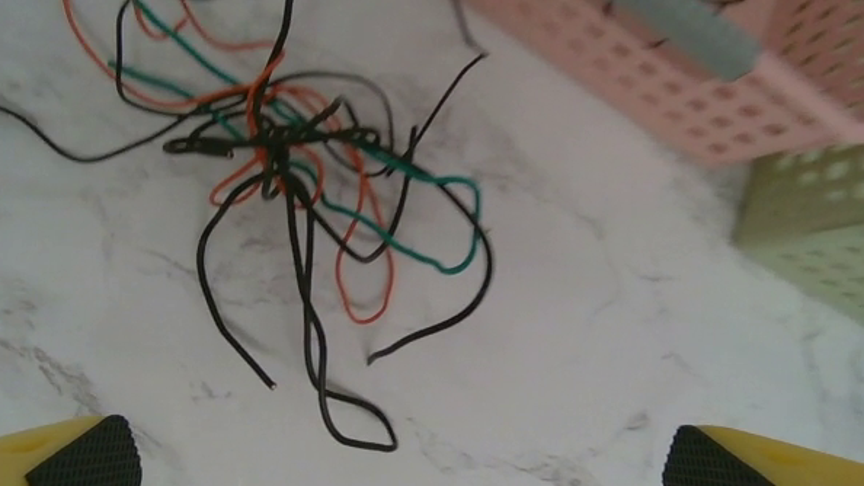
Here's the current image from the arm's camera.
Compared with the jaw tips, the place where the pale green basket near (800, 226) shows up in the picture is higher.
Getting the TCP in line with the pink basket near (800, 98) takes 14.9 cm to the right and 2.7 cm up.
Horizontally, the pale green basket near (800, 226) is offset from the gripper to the right.
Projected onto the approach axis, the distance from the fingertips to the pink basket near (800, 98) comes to 15.2 cm.
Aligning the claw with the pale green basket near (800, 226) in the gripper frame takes 18.3 cm to the right and 3.5 cm down.
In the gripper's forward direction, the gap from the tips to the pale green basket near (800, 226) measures 17.3 cm.
